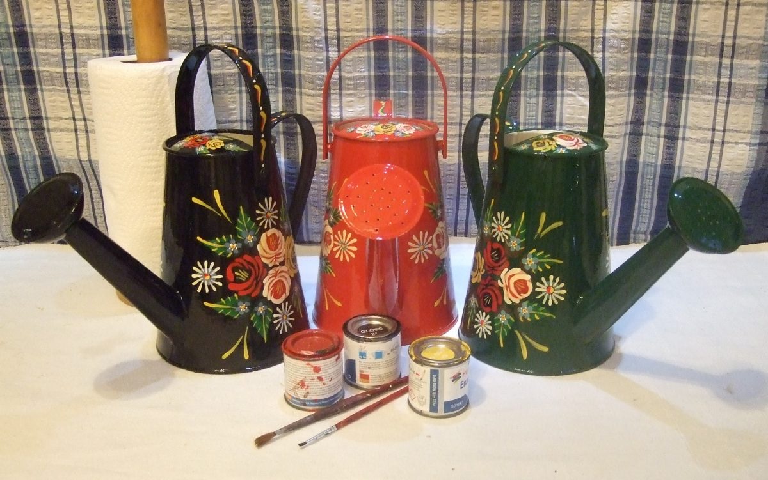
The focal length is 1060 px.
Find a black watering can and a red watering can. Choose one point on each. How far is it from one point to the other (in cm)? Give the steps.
Black watering can: at (203, 235), depth ≈ 91.7 cm
Red watering can: at (385, 219), depth ≈ 95.1 cm
Difference across the image ≈ 15.9 cm
Depth difference = 95.1 - 91.7 = 3.4 cm
Total distance = sqrt(difference across the image^2 + depth difference^2) = sqrt(15.9^2 + 3.4^2) = 16.3 cm
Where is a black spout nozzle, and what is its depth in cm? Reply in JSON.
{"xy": [95, 248], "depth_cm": 87.7}
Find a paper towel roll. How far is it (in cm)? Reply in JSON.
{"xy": [138, 144], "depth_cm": 101.5}
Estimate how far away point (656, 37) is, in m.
1.133
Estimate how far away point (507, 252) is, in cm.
93.1
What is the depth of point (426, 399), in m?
0.869
